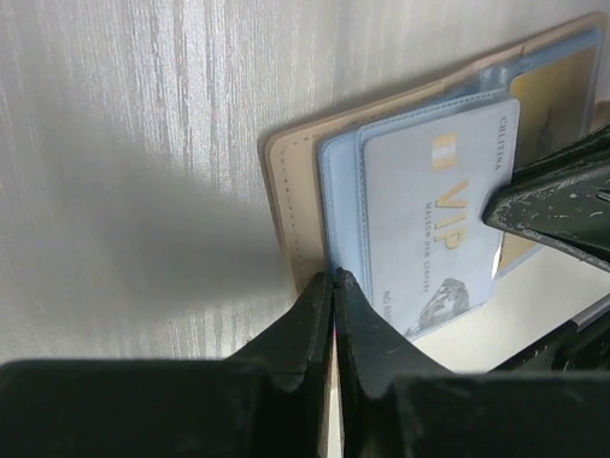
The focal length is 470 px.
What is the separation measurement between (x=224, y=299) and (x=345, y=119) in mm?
61

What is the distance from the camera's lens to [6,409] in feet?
0.111

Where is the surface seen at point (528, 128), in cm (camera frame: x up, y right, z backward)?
(3.9, 8.6, -17.5)

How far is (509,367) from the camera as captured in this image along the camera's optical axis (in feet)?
0.912

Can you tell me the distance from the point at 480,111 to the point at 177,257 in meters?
0.099

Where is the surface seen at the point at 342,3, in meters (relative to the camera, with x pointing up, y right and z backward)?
(0.057, 0.010, -0.117)

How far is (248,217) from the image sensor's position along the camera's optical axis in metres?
0.129

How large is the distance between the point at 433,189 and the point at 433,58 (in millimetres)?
41

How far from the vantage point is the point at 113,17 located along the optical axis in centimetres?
9.2

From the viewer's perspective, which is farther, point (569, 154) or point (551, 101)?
point (551, 101)

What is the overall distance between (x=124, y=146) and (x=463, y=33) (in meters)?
0.108

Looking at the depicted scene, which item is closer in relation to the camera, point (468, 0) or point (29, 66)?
point (29, 66)

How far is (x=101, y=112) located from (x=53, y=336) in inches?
2.12

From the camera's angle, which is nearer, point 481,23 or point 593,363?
point 481,23

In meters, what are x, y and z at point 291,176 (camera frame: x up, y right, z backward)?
(0.014, -0.004, -0.128)

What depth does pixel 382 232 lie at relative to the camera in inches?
5.84

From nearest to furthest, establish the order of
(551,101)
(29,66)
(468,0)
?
(29,66)
(468,0)
(551,101)

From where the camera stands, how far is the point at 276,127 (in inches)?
4.80

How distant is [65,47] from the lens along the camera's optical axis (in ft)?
0.294

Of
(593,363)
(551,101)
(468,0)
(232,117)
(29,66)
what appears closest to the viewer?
(29,66)

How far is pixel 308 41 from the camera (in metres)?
0.117

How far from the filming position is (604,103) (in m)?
0.203

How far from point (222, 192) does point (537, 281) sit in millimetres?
203
